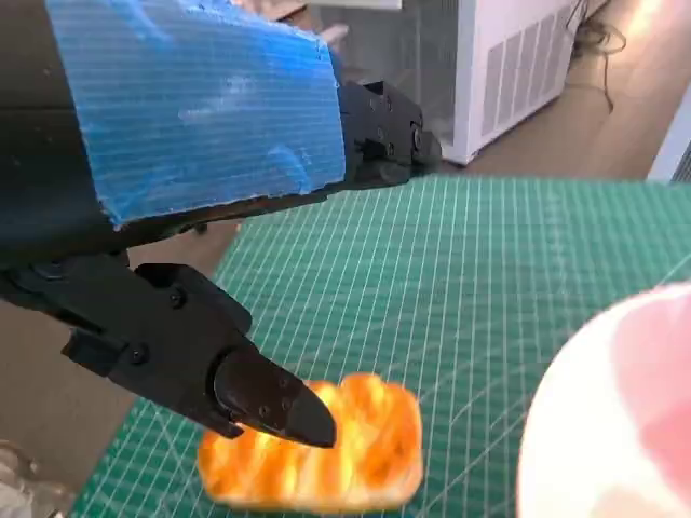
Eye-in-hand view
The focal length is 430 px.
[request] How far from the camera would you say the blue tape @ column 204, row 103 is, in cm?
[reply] The depth is 6.1 cm.
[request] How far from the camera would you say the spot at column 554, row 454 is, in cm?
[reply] The depth is 14.6 cm.
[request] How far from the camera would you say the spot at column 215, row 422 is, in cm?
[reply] The depth is 9.0 cm.
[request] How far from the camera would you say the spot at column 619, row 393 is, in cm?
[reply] The depth is 18.0 cm.
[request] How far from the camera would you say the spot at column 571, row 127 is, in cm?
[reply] The depth is 155.5 cm.
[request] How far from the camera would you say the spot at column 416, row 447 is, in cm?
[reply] The depth is 19.5 cm.
